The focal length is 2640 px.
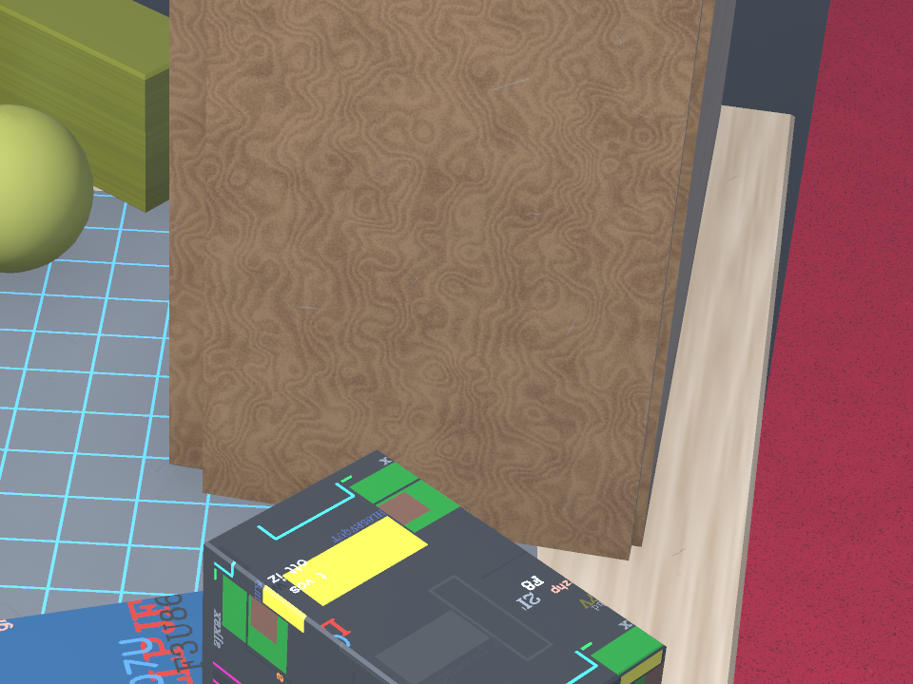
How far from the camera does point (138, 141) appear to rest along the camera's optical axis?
3.455 feet

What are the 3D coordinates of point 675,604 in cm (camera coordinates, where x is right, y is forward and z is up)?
(7.4, 89.5, -8.9)

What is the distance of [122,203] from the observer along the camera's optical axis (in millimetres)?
1077

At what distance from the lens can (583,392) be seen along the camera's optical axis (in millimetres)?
874

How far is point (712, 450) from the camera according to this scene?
0.967 m

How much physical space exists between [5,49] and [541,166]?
33.7cm

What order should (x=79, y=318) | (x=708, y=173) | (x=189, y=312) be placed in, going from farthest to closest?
(x=708, y=173) > (x=79, y=318) > (x=189, y=312)

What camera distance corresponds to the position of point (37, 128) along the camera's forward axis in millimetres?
1001

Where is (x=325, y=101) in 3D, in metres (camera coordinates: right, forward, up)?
(-0.041, 0.828, 0.076)

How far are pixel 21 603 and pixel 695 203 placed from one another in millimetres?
278

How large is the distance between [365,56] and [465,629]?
0.798 ft

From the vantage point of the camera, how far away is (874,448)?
8.366 feet

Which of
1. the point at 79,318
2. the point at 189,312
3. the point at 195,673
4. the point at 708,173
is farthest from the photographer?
the point at 708,173

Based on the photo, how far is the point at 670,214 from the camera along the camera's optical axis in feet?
2.722

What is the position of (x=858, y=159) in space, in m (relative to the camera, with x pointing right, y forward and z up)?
(0.456, 2.996, 0.208)

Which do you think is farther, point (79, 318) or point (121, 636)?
point (79, 318)

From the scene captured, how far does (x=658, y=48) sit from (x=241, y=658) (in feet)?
0.803

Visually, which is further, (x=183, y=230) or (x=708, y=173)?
(x=708, y=173)

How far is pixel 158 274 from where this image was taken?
3.402 feet

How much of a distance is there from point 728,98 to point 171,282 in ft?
1.516

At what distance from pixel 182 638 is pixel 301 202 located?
0.479ft

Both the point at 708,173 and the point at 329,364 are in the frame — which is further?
the point at 708,173

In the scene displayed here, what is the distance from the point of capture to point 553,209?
836 millimetres
